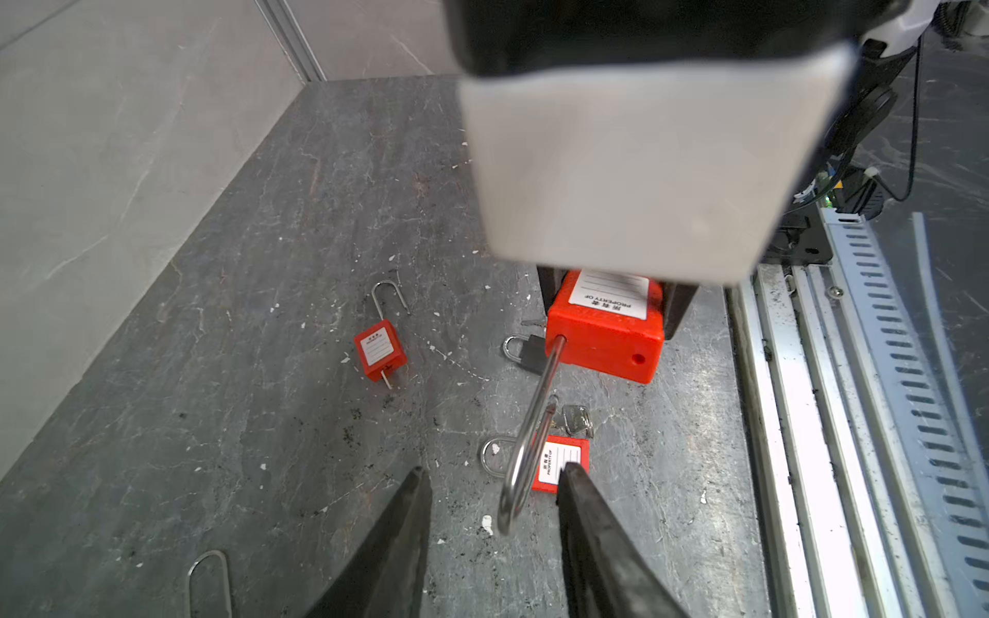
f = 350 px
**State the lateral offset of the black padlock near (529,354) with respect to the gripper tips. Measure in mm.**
For the black padlock near (529,354): 37mm right.

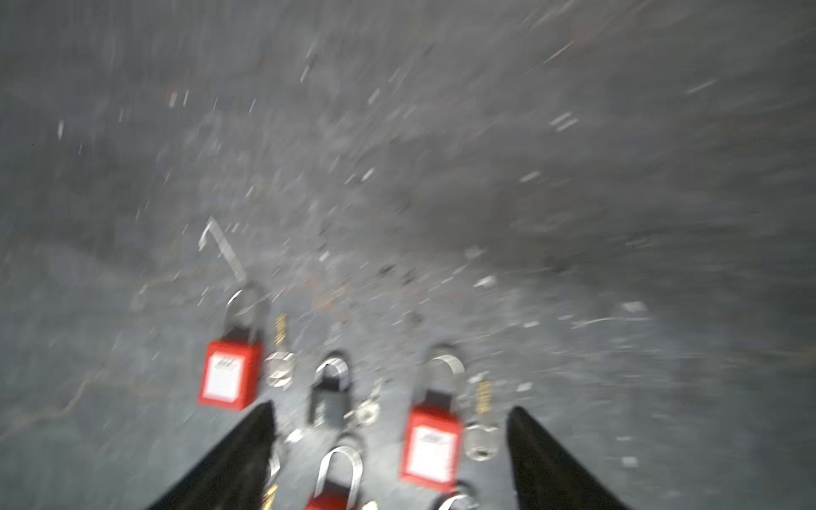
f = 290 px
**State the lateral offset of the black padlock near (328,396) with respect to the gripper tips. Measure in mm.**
For the black padlock near (328,396): 49mm left.

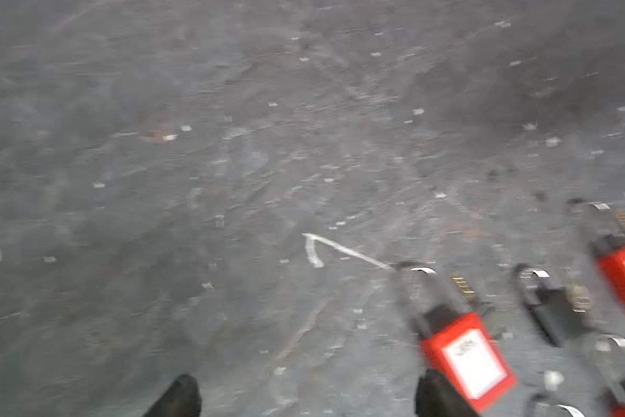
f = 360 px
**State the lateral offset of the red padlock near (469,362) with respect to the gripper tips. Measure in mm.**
For the red padlock near (469,362): 104mm right.

